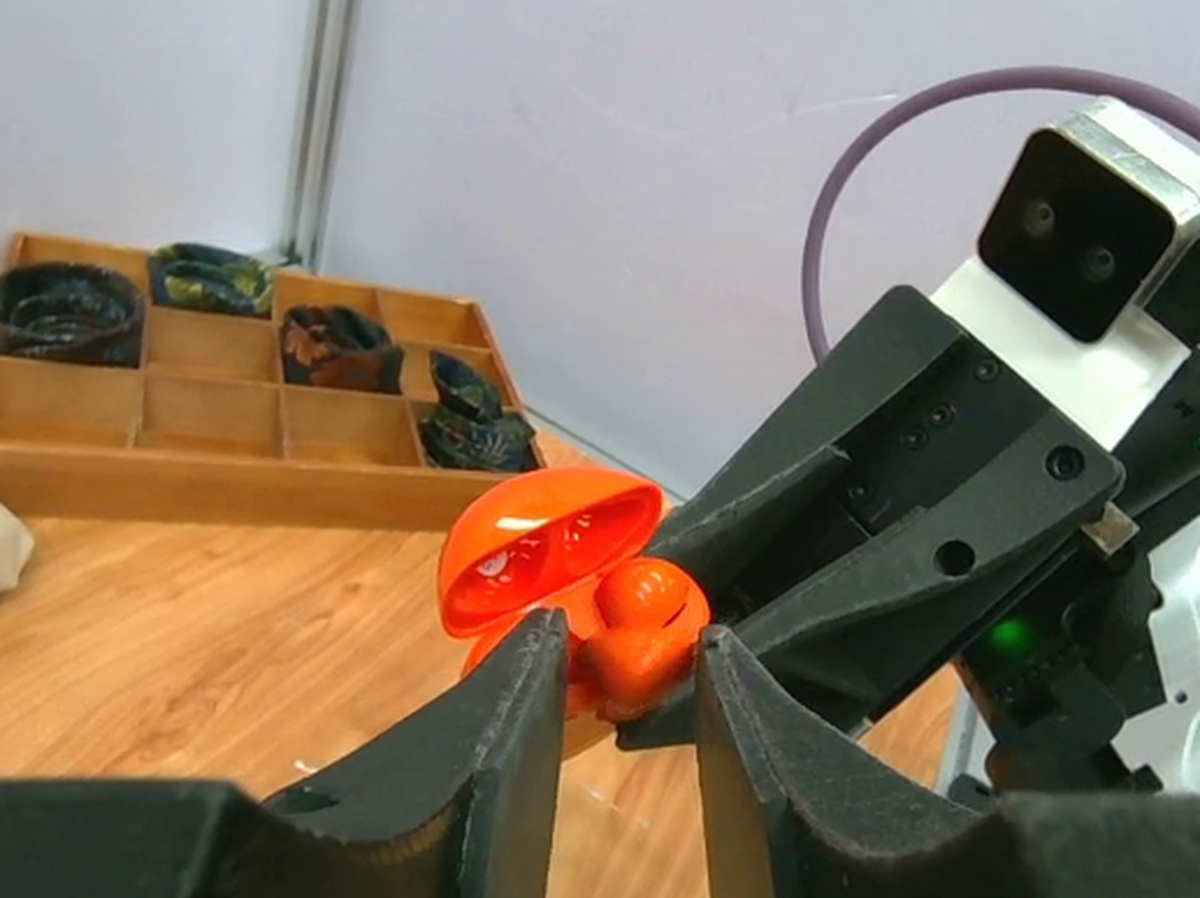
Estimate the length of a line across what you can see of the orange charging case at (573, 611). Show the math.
Actual span ≈ 4.6 cm
Edge pixels: (517, 476), (619, 720)
Span in pixels = √((619 - 517)² + (720 - 476)²) = 264 px
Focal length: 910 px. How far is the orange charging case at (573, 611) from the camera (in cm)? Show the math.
Depth = focal length × actual span / span in pixels = 910 × 4.6 / 264 = 15.9 cm
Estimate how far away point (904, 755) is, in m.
0.602
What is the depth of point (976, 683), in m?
0.322
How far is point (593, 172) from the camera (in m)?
0.754
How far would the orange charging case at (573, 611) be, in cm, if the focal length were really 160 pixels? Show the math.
Depth = focal length × actual span / span in pixels = 160 × 4.6 / 264 = 2.8 cm
